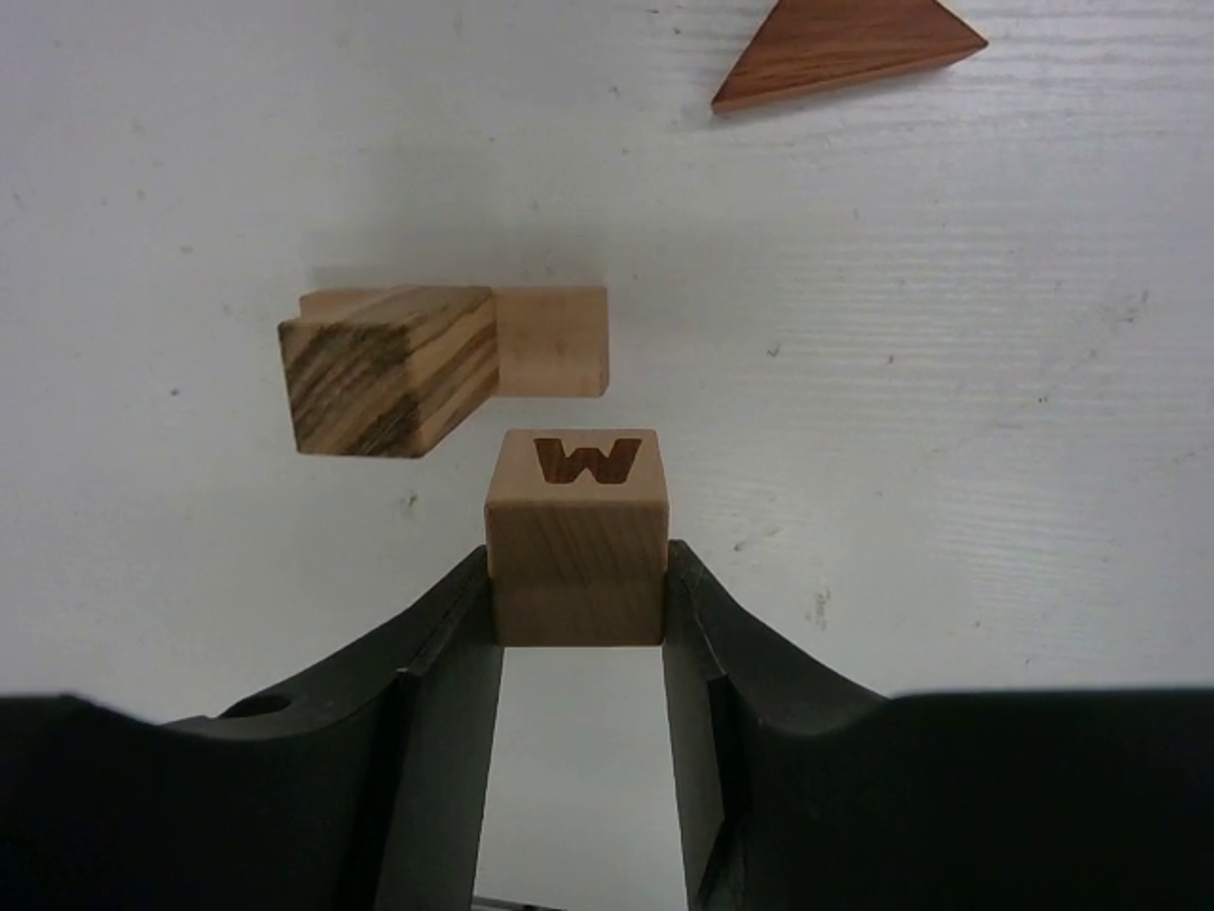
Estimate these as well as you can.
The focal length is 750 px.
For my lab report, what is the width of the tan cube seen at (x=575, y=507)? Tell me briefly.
It measures about 29 mm.

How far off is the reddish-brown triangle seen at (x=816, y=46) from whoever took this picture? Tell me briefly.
Depth: 161 mm.

